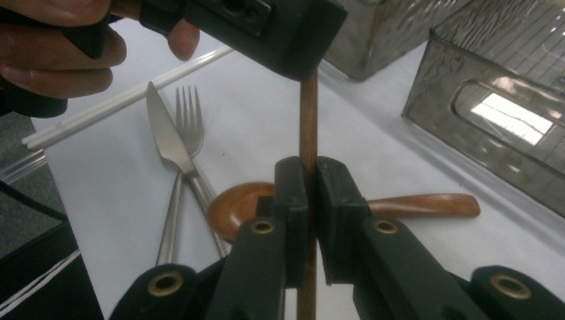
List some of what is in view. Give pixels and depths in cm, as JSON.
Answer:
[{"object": "chopstick", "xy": [307, 120], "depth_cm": 9.4}, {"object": "fork", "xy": [189, 116], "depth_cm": 26.3}, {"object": "knife", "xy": [165, 140], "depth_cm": 24.4}]

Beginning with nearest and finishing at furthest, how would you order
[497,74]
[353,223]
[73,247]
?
[353,223], [497,74], [73,247]

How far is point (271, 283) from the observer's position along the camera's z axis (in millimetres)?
52

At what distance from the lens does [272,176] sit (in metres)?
0.23

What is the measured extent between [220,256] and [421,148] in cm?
17.1

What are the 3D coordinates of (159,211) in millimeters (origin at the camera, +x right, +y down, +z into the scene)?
(-92, 38, 216)

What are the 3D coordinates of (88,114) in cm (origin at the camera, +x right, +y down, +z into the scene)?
(-18.6, -4.4, 27.6)

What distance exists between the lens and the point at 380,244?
62 millimetres

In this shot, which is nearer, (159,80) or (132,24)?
(159,80)

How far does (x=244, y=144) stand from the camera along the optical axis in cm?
24.3

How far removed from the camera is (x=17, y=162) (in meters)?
1.08

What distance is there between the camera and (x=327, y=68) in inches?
11.20

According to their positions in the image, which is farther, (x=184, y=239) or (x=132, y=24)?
(x=132, y=24)

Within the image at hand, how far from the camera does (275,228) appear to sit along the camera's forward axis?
6.8 cm

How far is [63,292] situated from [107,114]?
160 millimetres

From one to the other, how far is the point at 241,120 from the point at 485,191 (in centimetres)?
19.6

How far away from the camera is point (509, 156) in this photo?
0.19m
